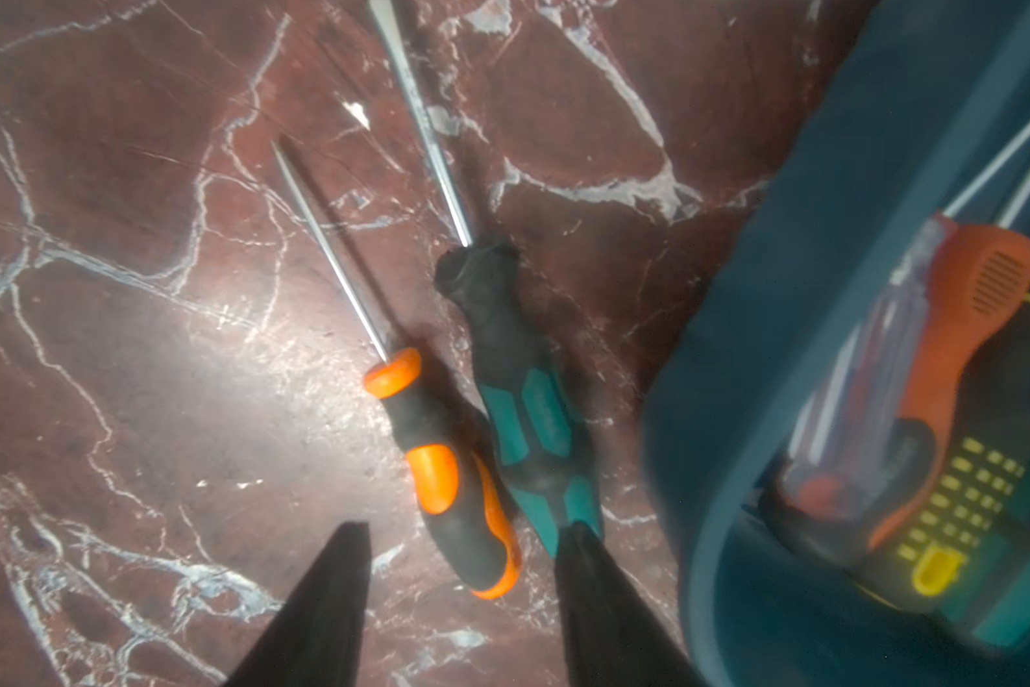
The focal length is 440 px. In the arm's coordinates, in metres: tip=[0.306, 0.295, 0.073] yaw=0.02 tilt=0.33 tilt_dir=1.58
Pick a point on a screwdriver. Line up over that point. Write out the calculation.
Screwdriver: pixel (542, 444)
Spot straight below the gripper: (463, 452)
Offset right in the image ≈ 0.022 m
Offset up in the image ≈ 0.008 m
Image right, in the arm's axes = (cos(yaw), sin(yaw)) = (cos(0.02), sin(0.02)) = (1.000, 0.020)
Image up, in the arm's axes = (-sin(yaw), cos(yaw)) = (-0.020, 1.000)
Move = offset right * image right + offset up * image up = 0.022 * (1.000, 0.020) + 0.008 * (-0.020, 1.000) = (0.022, 0.008) m
Goal = tip + move = (0.306, 0.295) + (0.022, 0.008) = (0.328, 0.303) m
Length of the move = sqrt(0.022^2 + 0.008^2) = 0.023 m
Lined up before the move (within 0.02 m)? 0.023 >= 0.02, so no
